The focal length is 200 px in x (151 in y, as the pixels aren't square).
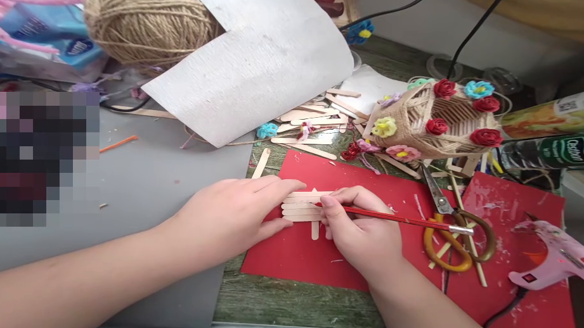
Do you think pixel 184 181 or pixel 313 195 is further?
pixel 313 195

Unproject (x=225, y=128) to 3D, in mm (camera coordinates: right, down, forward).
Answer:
(-76, -54, 223)

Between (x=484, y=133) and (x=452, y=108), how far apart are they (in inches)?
2.73

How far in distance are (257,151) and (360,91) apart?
0.210 metres

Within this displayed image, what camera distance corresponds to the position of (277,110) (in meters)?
0.248

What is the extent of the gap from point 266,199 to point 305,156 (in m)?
0.118

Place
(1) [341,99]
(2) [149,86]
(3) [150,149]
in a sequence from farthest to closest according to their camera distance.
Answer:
(1) [341,99]
(3) [150,149]
(2) [149,86]

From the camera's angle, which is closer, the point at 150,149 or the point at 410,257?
the point at 150,149

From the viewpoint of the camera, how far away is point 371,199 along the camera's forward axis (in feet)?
0.750

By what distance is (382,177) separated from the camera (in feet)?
1.026

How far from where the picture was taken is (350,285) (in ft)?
0.924

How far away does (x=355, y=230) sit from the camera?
22.2 cm

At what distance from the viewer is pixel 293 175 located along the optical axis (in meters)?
0.279

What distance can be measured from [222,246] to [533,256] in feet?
1.578

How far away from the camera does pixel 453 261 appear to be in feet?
1.071

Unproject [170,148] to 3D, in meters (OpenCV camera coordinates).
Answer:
(-0.151, -0.026, 0.240)

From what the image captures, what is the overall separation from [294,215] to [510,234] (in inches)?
15.04

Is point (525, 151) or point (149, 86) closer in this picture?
point (149, 86)

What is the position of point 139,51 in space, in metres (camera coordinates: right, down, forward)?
(-0.136, -0.133, 0.165)

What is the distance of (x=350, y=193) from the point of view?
0.781ft

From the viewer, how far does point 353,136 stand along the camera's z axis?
1.019 feet

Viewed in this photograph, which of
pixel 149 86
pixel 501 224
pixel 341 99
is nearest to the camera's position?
pixel 149 86

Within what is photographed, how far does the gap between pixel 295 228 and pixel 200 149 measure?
0.185 m
